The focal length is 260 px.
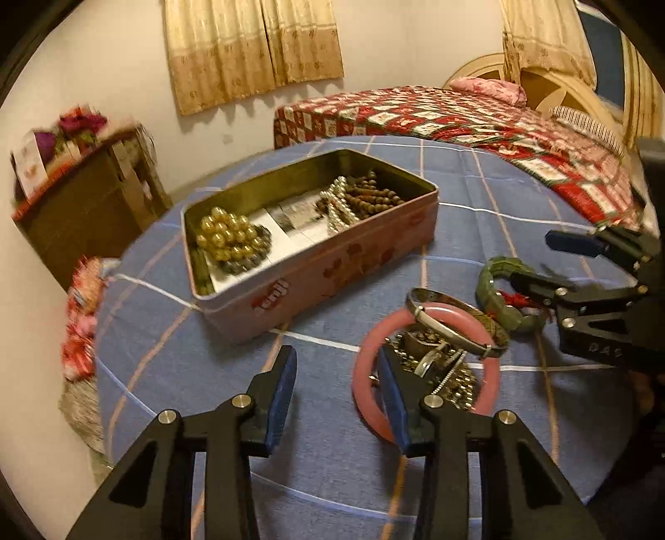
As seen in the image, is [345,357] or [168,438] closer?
[168,438]

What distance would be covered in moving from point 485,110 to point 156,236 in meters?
1.270

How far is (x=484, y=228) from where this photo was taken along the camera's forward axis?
0.221 m

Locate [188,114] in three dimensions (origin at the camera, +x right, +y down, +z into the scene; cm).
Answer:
(-115.4, -135.9, 142.7)

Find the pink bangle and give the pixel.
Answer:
[366,362]

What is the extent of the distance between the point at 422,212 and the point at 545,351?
0.458 feet

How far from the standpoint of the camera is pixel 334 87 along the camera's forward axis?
1.947m

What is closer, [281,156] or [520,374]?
[520,374]

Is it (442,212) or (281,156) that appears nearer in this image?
(442,212)

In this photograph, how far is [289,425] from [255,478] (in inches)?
1.42

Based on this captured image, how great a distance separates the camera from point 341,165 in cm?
29.0

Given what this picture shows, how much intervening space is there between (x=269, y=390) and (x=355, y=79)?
2.864 m

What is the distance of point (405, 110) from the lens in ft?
2.122

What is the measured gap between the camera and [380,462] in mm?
103

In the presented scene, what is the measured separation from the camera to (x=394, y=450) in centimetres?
10.7

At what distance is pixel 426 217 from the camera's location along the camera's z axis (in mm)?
192

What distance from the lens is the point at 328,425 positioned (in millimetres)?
121

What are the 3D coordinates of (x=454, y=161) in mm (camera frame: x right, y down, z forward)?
(182, -190, 328)
